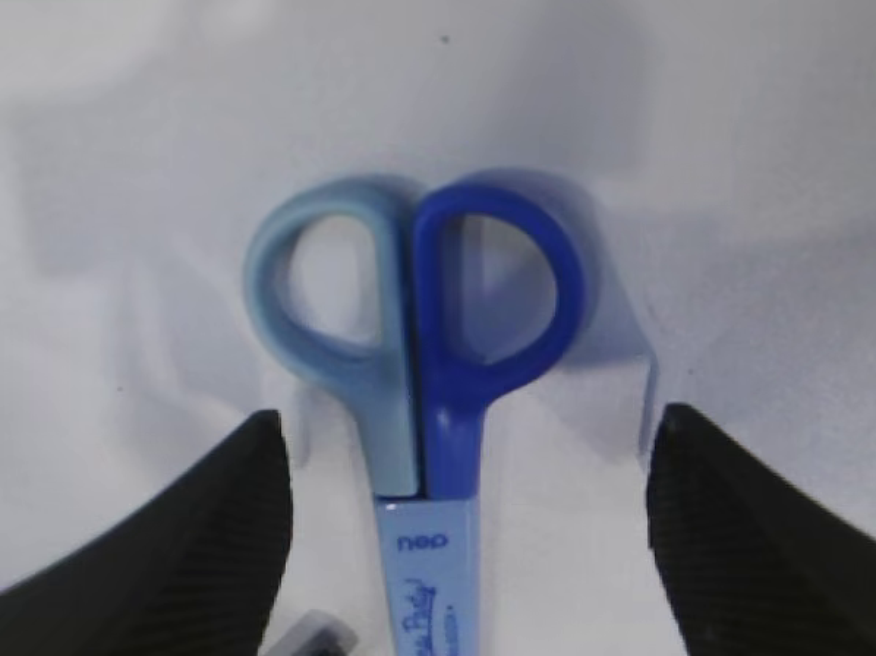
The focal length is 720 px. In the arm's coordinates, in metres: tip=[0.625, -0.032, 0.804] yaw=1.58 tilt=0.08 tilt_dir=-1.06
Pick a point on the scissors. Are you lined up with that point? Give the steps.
Scissors: pixel (427, 334)
Going straight down, the gripper lands at: (464, 428)
Gap right in the image ≈ -0.005 m
Gap up in the image ≈ 0.021 m
Image right, in the arm's axes = (cos(yaw), sin(yaw)) = (cos(1.58), sin(1.58)) = (-0.009, 1.000)
Image up, in the arm's axes = (-sin(yaw), cos(yaw)) = (-1.000, -0.009)
Move = gap right · image right + gap up · image up = -0.005 · (-0.009, 1.000) + 0.021 · (-1.000, -0.009) = (-0.021, -0.005) m
Goal = tip + move = (0.625, -0.032) + (-0.021, -0.005) = (0.604, -0.037) m
Length of the move = √((-0.021)² + (-0.005)²) = 0.022 m
Lined up (within 0.02 m)? 0.022 ≥ 0.02, so no
